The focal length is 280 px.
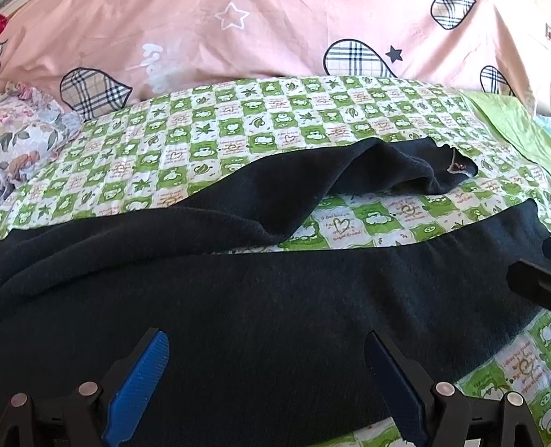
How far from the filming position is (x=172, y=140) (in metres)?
0.389

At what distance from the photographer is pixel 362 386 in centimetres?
14.3

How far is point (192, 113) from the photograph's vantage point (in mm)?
434

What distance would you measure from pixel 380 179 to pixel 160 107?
0.408 meters

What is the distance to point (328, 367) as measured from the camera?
155 mm

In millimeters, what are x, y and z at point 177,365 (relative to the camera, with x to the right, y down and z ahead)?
(-64, 92, 156)

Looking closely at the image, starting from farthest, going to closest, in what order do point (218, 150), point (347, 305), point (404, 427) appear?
point (218, 150) → point (347, 305) → point (404, 427)

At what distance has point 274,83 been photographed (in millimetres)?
490

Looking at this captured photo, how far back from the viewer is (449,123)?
0.447 meters

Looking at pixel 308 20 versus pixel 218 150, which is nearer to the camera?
pixel 218 150

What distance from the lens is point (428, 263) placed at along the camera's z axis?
0.213 m

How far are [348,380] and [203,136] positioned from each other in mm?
372

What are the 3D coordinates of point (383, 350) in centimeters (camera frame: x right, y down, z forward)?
(4.1, 4.6, 9.0)

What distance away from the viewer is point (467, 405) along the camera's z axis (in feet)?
0.177

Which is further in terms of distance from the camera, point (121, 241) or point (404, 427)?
point (121, 241)

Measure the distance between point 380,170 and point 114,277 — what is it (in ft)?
0.898

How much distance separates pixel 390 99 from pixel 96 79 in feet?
1.965

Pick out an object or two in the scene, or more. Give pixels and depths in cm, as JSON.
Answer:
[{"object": "green-and-white checked sheet", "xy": [272, 107], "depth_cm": 44.8}]
